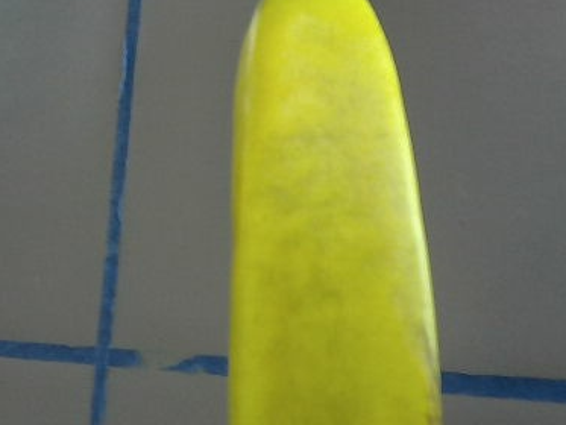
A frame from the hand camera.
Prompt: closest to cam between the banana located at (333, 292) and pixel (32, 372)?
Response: The banana located at (333, 292).

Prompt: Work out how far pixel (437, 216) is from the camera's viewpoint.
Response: 35.1 centimeters.

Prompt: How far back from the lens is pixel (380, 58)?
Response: 13.1 centimeters.

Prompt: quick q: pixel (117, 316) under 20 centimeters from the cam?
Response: No.

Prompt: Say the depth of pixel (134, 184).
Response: 42.0 centimeters.

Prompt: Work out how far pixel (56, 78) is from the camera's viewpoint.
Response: 45.9 centimeters.

